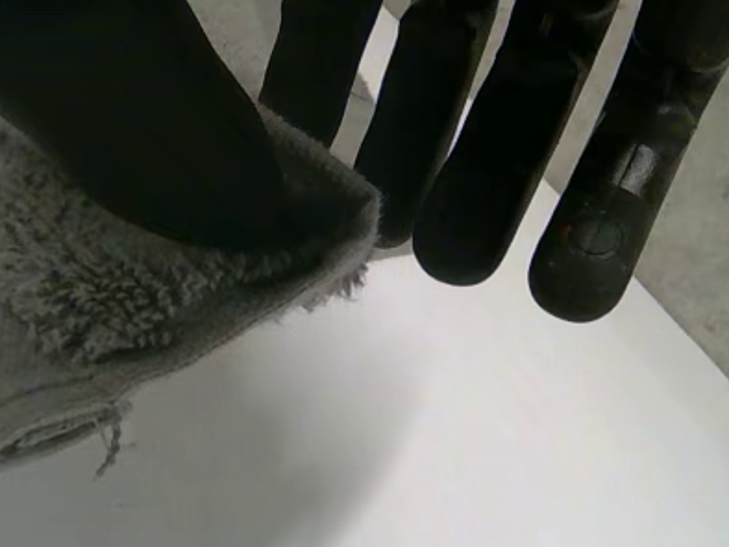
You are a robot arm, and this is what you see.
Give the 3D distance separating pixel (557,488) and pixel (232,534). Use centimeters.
16.5 centimeters
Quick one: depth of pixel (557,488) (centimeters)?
29.1 centimeters
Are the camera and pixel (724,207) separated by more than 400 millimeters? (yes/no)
yes
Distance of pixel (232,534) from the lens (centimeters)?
17.0 centimeters
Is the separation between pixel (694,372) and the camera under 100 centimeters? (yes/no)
yes
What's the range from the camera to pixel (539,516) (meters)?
0.268 meters
